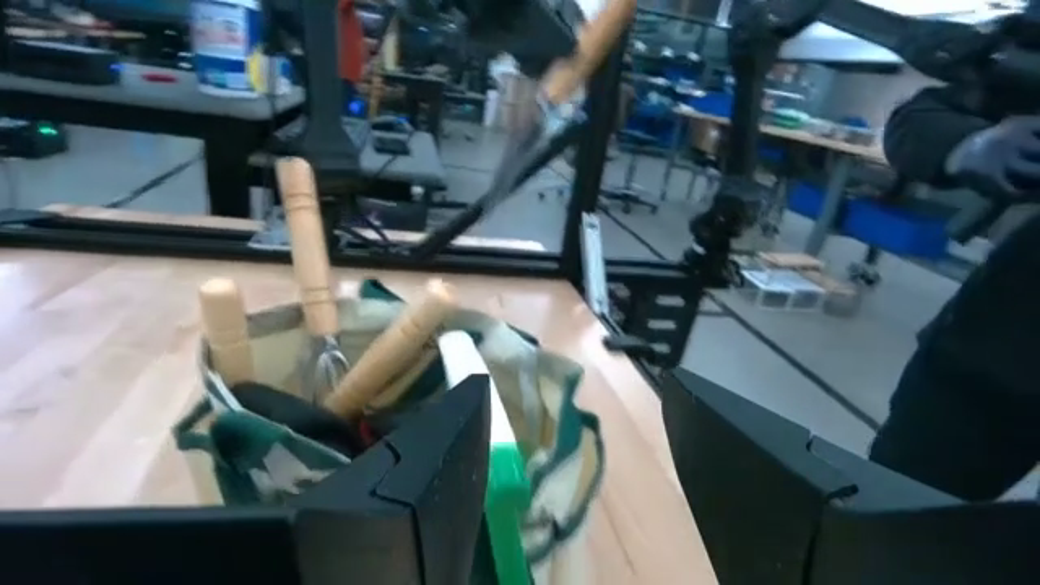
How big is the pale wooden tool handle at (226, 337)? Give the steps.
Physical span ≈ 4.8 cm
Endpoints: (217, 278), (234, 382)
Span in pixels = √((234 - 217)² + (382 - 278)²) = 105 px
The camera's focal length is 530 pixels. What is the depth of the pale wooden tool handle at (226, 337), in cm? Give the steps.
Depth = focal length × physical span / span in pixels = 530 × 4.8 / 105 = 24.2 cm
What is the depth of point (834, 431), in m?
2.249
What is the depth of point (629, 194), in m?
5.463
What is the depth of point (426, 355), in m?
0.255
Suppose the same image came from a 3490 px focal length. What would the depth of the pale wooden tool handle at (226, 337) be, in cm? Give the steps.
Depth = focal length × physical span / span in pixels = 3490 × 4.8 / 105 = 159.5 cm
